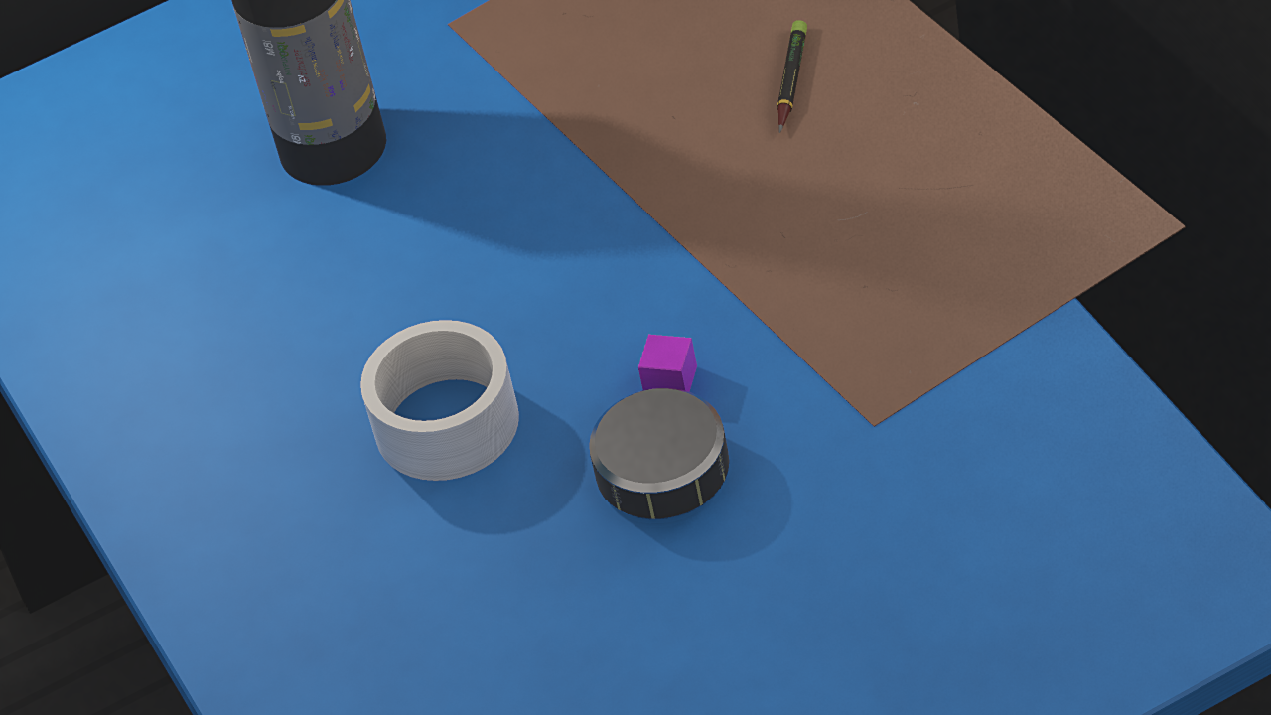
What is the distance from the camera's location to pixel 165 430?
2410 mm

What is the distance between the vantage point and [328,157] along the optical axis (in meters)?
2.520

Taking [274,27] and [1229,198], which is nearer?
[274,27]

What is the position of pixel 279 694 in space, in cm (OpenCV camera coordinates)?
(-21.7, 20.6, 225.2)

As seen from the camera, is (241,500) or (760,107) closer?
(241,500)

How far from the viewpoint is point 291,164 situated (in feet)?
8.325

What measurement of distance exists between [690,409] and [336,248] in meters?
0.320

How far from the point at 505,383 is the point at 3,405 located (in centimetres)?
81.3

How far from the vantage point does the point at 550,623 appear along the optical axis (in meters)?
2.259

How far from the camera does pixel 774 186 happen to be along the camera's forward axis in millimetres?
2478

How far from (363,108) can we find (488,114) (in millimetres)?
98

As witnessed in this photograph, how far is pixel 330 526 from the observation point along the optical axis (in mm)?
2335

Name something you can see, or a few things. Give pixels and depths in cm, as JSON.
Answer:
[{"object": "pen", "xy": [791, 71], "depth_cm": 253.3}]

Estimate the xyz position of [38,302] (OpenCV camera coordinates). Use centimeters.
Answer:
(-40.5, -3.7, 250.5)

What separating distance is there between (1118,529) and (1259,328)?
2.157 ft

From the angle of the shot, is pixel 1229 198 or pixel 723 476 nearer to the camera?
pixel 723 476

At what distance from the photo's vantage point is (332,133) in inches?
98.63

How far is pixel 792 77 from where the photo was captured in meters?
2.530
